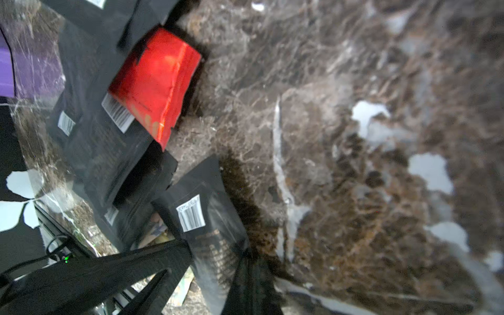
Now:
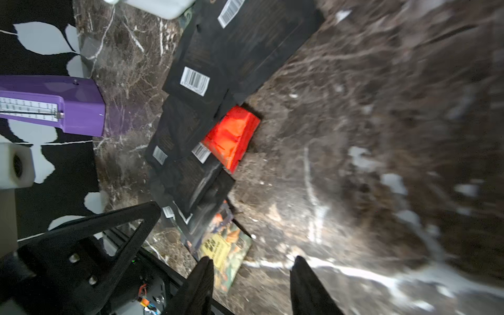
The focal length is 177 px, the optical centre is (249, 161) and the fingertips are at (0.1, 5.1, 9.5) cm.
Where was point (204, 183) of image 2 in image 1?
[128, 164]
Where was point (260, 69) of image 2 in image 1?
out of view
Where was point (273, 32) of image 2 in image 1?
out of view
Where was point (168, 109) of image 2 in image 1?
[64, 43]
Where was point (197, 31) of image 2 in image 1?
out of view
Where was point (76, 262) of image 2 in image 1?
out of view
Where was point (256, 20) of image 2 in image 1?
out of view
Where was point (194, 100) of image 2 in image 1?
[88, 17]
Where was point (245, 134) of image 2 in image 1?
[179, 83]
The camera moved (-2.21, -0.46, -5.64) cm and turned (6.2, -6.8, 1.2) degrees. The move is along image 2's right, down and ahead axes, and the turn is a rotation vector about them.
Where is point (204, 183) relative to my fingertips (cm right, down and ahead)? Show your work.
In image 1: (128, 164)
Lens distortion: small
Corrected for the turn = (128, 164) rotated by (-6.2, 6.8, -1.2) degrees = (156, 185)
Parallax in x = 156 - 204 = -48 px
Pixels from centre = 156 - 249 = -93 px
Depth = (focal length * move right - pixels from centre * move ahead) / parallax = (177 * (-2.21) - (-93) * (-5.64)) / (-48) = (-391.17 - 524.52) / (-48) = -915.69 / (-48) = 19.1 cm
Right of the camera ~ -4.8 cm
Down from the camera ~ 2.2 cm
From the fingertips = (right, down, depth) - fingertips = (-4.8, 2.2, 19.1) - (0.1, 5.1, 9.5) = (-4.9, -2.9, 9.6) cm
Would closing now pinch that exact spot? no
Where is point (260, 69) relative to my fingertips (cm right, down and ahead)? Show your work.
In image 1: out of view, so can't triangulate
Depth ~ 13.2 cm
Right of the camera ~ 0.8 cm
Down from the camera ~ -6.4 cm
From the fingertips = (right, down, depth) - fingertips = (0.8, -6.4, 13.2) - (0.1, 5.1, 9.5) = (0.7, -11.5, 3.7) cm
Would closing now pinch that exact spot? no
